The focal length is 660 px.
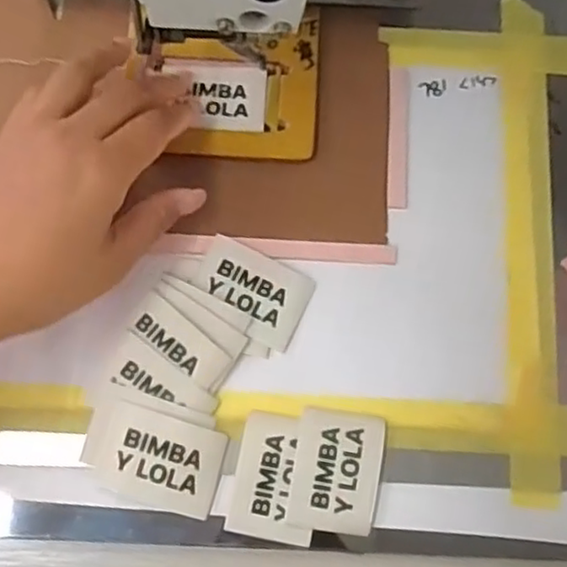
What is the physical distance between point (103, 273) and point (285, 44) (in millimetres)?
168

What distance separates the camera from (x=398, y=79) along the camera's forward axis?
376mm

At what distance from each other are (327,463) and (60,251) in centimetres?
15.5

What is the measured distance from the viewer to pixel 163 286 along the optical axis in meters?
0.331

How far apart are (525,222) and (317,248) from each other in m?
0.110

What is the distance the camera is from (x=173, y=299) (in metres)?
0.326

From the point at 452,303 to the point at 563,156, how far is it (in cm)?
10.7

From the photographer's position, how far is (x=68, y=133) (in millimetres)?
288

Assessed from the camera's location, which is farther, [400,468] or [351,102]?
[351,102]

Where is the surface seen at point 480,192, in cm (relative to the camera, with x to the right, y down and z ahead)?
(10.5, -4.8, 35.6)

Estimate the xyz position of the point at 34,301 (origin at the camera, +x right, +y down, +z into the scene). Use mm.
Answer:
(-106, 8, 279)

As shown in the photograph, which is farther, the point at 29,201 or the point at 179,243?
the point at 179,243

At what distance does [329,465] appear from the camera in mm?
310

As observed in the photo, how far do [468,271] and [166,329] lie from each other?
157mm

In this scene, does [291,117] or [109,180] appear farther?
[291,117]

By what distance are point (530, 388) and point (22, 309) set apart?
0.795 feet

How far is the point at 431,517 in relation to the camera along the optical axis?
0.311 metres

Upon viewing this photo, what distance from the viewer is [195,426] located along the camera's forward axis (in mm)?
312

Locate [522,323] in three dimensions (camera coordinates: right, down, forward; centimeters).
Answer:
(12.2, 2.0, 33.8)

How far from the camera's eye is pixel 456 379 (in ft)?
1.090

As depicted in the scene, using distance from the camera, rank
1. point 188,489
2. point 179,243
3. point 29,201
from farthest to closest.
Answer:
point 179,243
point 188,489
point 29,201

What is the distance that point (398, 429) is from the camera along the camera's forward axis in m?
0.322

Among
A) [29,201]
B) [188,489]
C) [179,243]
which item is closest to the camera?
[29,201]
